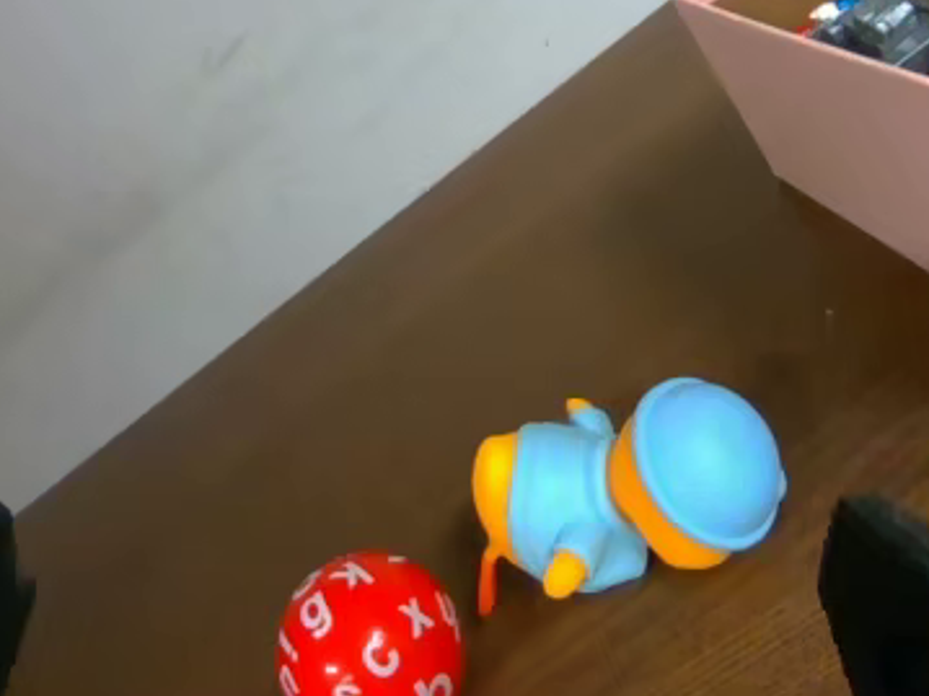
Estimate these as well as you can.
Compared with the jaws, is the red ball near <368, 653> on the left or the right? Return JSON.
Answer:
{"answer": "left"}
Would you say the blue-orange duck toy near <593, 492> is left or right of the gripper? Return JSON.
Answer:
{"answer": "right"}
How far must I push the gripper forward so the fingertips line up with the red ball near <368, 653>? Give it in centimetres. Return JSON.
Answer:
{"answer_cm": 10.8}
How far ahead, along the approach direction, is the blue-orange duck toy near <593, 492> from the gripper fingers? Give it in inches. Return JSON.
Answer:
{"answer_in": 5.6}
